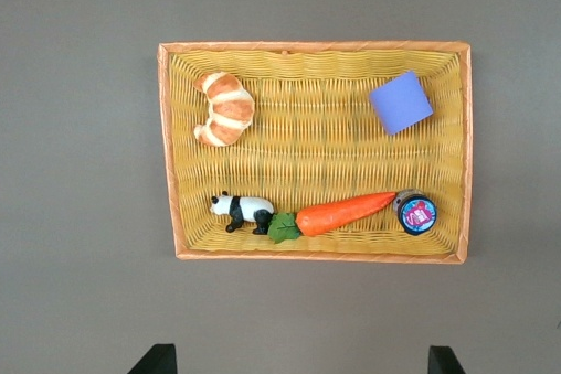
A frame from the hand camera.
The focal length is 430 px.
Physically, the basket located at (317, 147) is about 39.7 centimetres in length.
